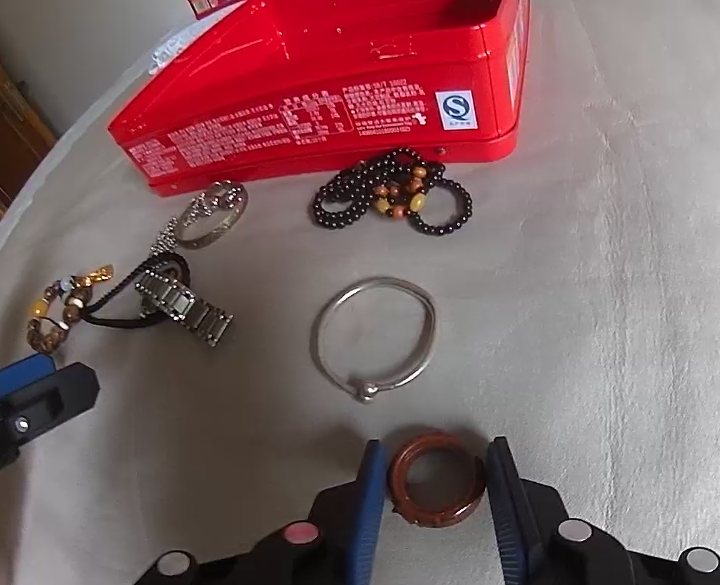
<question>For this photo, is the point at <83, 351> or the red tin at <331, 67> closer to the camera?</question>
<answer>The red tin at <331, 67></answer>
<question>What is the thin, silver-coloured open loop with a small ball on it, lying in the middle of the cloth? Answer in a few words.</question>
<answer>A metal bangle</answer>
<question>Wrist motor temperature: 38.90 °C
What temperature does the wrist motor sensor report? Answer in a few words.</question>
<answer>38.90 °C</answer>
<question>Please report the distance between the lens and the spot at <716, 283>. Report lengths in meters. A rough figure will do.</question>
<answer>0.12 meters</answer>
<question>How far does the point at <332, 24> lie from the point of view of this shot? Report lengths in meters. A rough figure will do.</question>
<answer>0.36 meters</answer>
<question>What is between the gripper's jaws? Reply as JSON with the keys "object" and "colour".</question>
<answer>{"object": "ring", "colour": "reddish brown"}</answer>
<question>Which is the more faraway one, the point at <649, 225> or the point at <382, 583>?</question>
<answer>The point at <649, 225></answer>
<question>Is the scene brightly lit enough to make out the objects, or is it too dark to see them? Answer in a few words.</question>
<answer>Bright enough to see them</answer>
